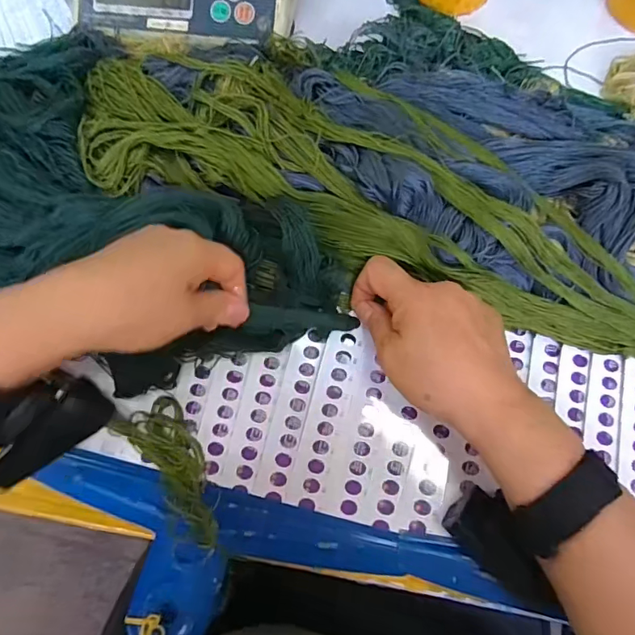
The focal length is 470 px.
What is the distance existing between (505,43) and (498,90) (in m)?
0.116

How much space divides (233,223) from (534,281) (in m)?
0.225

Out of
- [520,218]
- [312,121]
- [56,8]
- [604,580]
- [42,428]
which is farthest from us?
[56,8]

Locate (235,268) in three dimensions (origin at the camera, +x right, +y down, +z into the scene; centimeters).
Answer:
(-5.6, -3.4, 33.2)

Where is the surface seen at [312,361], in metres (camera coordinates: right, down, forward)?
(-0.003, 0.033, 0.365)

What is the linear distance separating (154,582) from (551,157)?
404 mm

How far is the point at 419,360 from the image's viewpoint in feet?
0.955

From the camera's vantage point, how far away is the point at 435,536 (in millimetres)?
328

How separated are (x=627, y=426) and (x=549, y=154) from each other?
0.206 metres

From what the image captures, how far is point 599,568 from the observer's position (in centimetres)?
24.5

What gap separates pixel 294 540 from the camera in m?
0.337

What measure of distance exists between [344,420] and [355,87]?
26.3 centimetres

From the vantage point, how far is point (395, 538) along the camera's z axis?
0.330m

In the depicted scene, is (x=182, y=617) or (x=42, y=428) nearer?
(x=42, y=428)

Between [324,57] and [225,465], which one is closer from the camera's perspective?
[225,465]

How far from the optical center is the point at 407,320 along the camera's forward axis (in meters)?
0.295

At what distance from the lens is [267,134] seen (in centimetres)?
33.4

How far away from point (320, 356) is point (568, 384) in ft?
0.614

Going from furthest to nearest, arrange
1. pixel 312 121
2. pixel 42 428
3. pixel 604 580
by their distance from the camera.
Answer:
pixel 312 121 > pixel 42 428 > pixel 604 580

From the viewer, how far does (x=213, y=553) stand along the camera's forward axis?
33.4 cm

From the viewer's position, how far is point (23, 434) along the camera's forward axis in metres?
0.273

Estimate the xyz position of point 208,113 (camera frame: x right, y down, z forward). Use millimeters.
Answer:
(-76, -143, 331)
